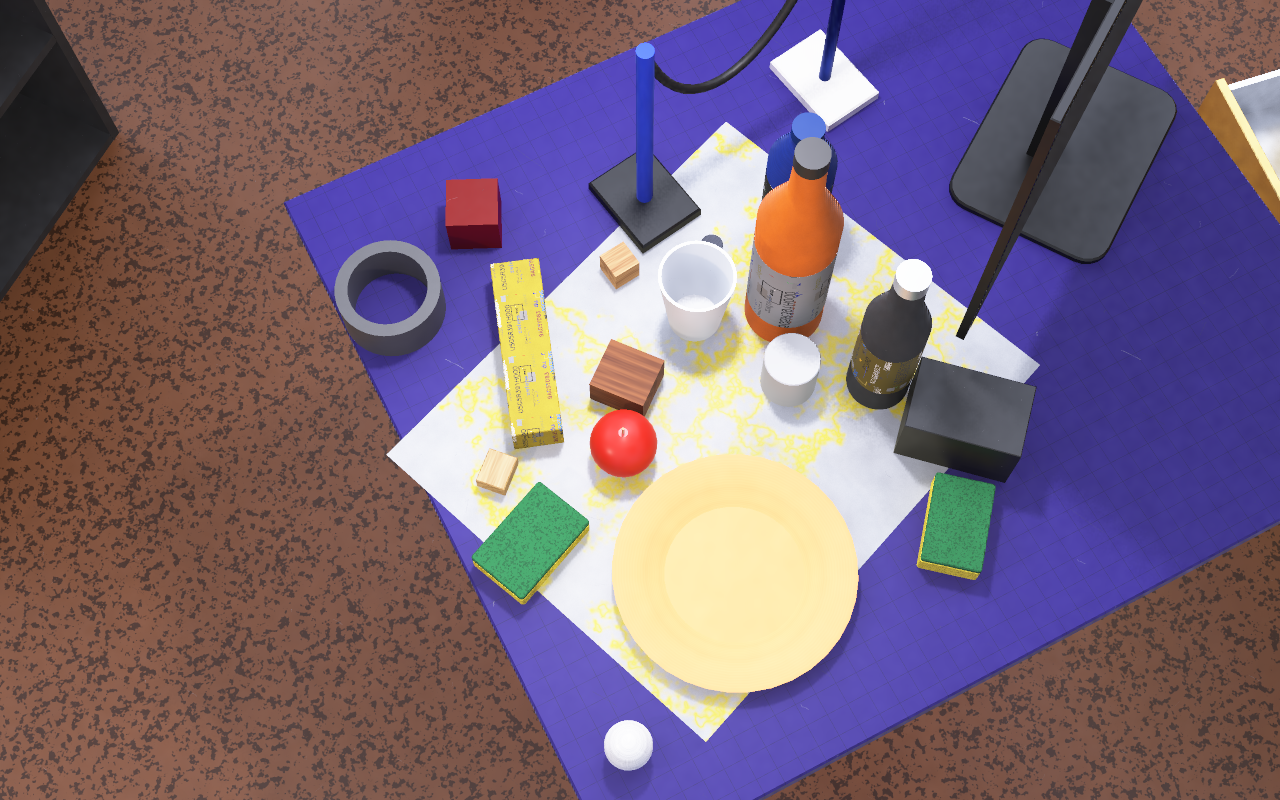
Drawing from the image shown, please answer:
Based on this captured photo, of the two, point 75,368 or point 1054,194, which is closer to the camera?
point 1054,194

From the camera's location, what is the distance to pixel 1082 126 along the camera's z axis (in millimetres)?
1691

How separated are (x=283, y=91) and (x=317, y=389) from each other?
20.15 inches

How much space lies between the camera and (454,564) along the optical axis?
7.702ft

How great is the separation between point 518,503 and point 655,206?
33.5 centimetres

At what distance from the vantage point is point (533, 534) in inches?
59.80

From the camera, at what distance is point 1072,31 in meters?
1.74

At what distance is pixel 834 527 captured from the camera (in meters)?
1.53

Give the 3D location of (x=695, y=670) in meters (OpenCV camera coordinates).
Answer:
(0.049, 0.240, 1.484)

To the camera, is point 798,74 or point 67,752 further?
point 67,752

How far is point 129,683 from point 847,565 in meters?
1.20

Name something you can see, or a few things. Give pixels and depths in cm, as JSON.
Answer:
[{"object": "block", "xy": [626, 378], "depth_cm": 156.1}, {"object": "cylinder", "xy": [790, 369], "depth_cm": 154.4}]

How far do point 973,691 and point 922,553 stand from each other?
84.1cm

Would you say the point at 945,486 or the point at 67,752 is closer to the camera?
the point at 945,486

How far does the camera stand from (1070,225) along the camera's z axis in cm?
165.0

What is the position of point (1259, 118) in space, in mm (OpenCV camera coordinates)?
(797, -362, 2154)

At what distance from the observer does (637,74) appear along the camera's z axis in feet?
4.74

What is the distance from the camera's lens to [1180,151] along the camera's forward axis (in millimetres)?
1692
